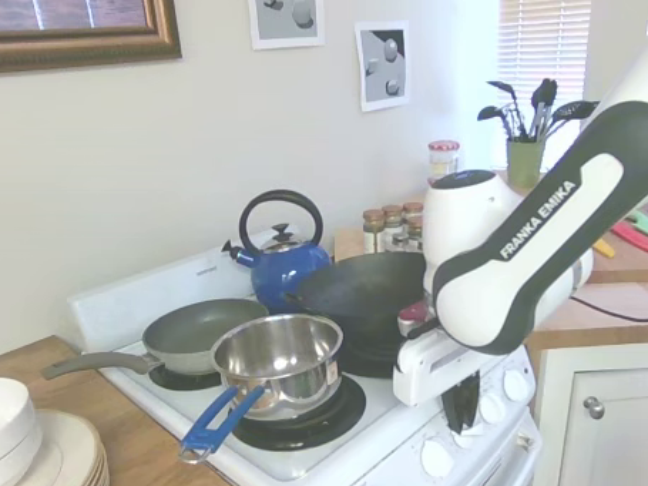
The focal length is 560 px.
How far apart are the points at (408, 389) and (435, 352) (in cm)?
5.3
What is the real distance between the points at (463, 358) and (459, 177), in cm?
21.8
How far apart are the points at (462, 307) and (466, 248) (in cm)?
11.2
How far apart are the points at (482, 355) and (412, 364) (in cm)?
11.7
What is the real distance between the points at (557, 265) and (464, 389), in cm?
31.5
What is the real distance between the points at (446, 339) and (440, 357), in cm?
2.2
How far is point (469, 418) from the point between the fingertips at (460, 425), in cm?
2.1
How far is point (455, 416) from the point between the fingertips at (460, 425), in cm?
2.6
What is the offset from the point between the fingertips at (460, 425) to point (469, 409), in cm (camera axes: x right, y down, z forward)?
0.6, -2.6, -2.2
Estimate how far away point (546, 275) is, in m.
0.439
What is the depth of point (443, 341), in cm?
63.8
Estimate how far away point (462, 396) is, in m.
0.708
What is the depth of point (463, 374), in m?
0.680
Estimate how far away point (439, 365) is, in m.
0.650
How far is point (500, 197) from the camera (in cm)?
55.9
